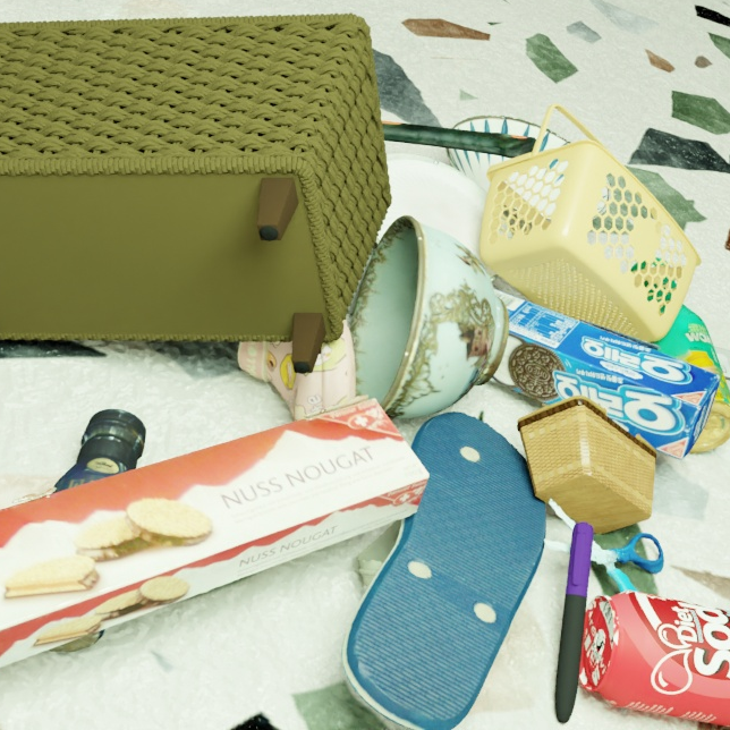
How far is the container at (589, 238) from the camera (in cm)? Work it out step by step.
Endpoints: (494, 165), (668, 331)
True size ≈ 21.4 cm
Apparent size = √((668 − 494)² + (331 − 165)²) = 240 px
Focal length ≈ 1040 px
Distance from the camera = focal length × true size ÷ apparent size = 1040 × 21.4 ÷ 240 = 92.7 cm
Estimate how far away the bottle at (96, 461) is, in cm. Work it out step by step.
Endpoints: (113, 409), (58, 651)
True size ≈ 15.5 cm
Apparent size = √((113 − 58)² + (651 − 409)²) = 248 px
Distance from the camera = focal length × true size ÷ apparent size = 1040 × 15.5 ÷ 248 = 65.0 cm
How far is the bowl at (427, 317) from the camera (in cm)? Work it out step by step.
Endpoints: (409, 216), (409, 419)
True size ≈ 15.8 cm
Apparent size = 419 − 216 = 203 px
Distance from the camera = focal length × true size ÷ apparent size = 1040 × 15.8 ÷ 203 = 80.9 cm
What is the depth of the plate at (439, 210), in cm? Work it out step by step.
Endpoints: (390, 190), (483, 209)
True size ≈ 8.5 cm
Apparent size = √((483 − 390)² + (209 − 190)²) = 95 px
Distance from the camera = focal length × true size ÷ apparent size = 1040 × 8.5 ÷ 95 = 93.1 cm
